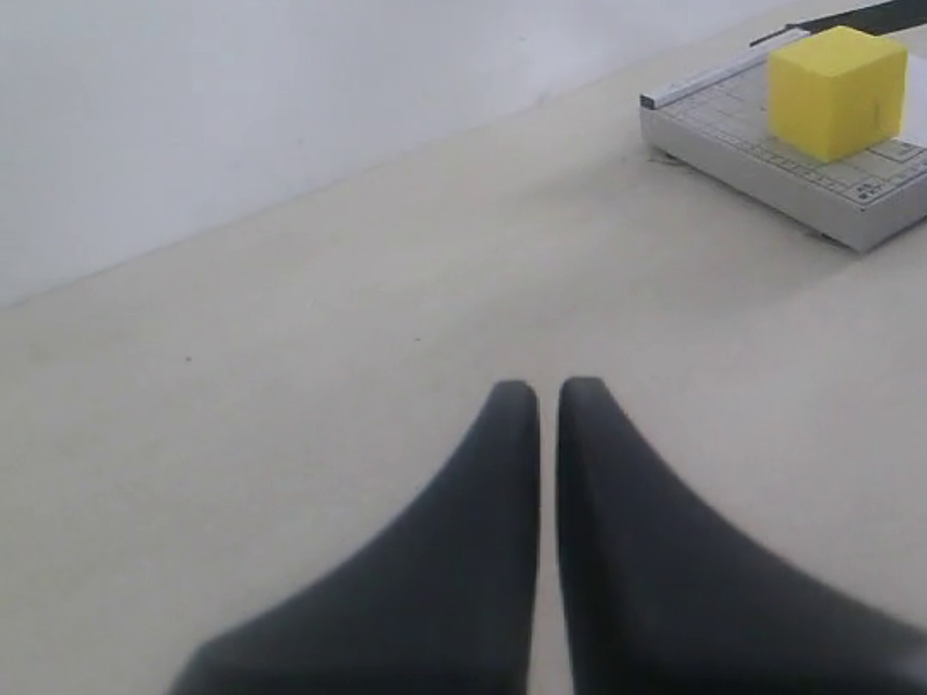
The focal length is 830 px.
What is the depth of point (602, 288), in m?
0.53
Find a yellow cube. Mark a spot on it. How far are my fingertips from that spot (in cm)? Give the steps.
Where the fingertips would meet: at (537, 441), depth ≈ 12.1 cm
Yellow cube: at (834, 79), depth ≈ 50.6 cm
Ahead = object depth - fingertip depth = 50.6 - 12.1 = 38.5 cm
Right of the fingertips ≈ 18.0 cm
Down from the fingertips ≈ -13.0 cm
Total distance = √(ahead² + right² + down²) = √(38.5² + 18.0² + (-13.0)²) = 44.4 cm
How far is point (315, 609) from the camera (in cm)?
6.0
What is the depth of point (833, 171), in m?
0.53
